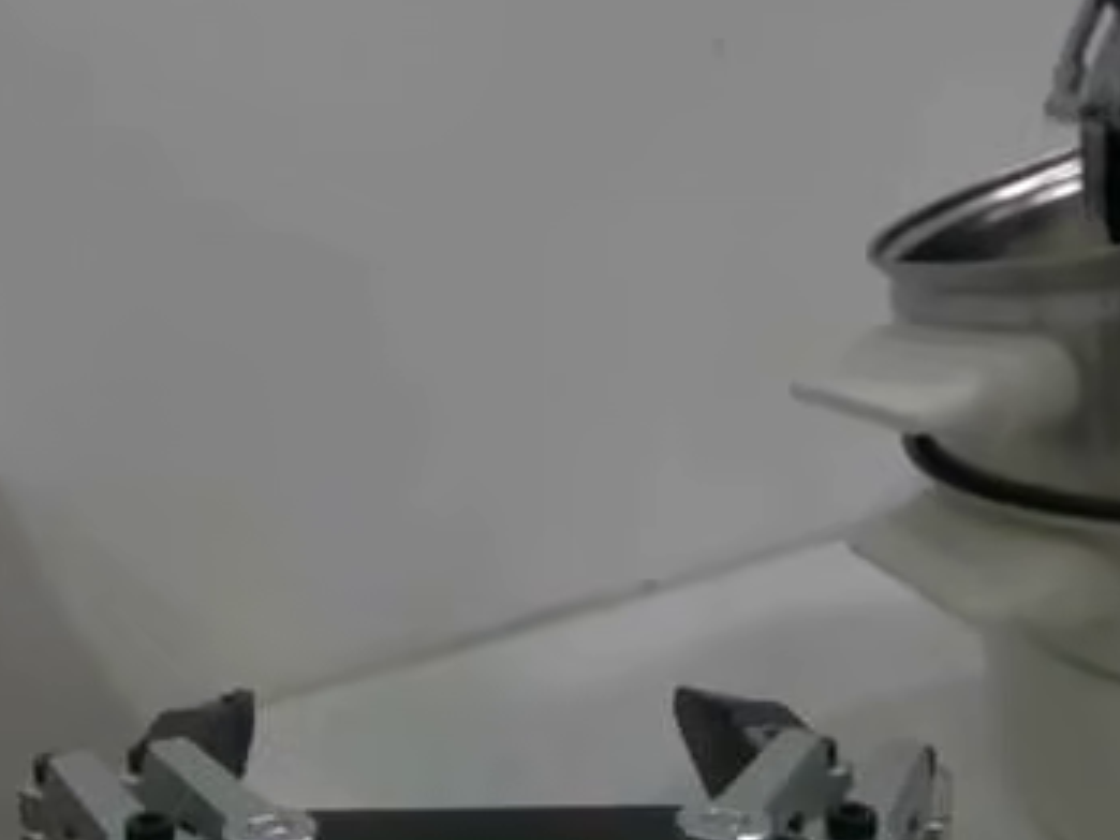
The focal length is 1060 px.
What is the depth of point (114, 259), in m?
0.683
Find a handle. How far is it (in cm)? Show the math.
Location: (928, 378)
Opposite edges: (802, 379), (1076, 379)
Apparent size = 1076 − 802 = 274 px
Actual size ≈ 8.0 cm
Distance = focal length × actual size ÷ apparent size = 1060 × 8.0 ÷ 274 = 30.9 cm
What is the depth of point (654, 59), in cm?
63.5
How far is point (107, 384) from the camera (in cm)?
70.3
